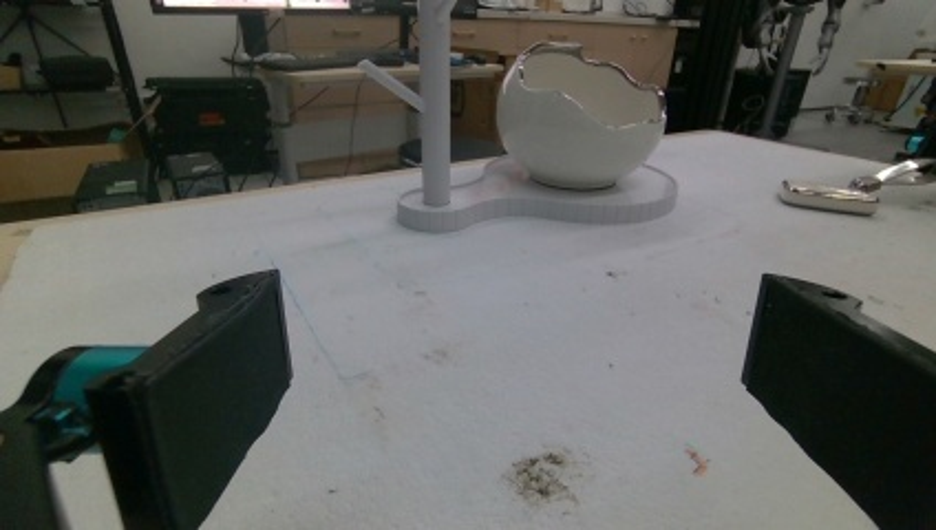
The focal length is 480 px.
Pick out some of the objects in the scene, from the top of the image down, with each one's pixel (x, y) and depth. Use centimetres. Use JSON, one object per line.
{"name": "wooden desk", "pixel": [643, 47], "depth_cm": 302.5}
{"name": "cardboard box", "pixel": [884, 98], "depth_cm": 401.9}
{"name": "cardboard box", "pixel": [473, 107], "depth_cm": 239.3}
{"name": "white ceramic bowl", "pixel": [572, 122], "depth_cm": 34.2}
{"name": "wooden desk", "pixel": [292, 135], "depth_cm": 176.6}
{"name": "black office chair", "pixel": [462, 149], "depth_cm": 134.3}
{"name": "cardboard box", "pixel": [38, 171], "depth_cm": 185.1}
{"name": "gray plastic stand", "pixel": [504, 188], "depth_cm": 38.5}
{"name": "silver metal tool", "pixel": [857, 197], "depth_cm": 39.4}
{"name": "wooden desk", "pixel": [515, 374], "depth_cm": 20.4}

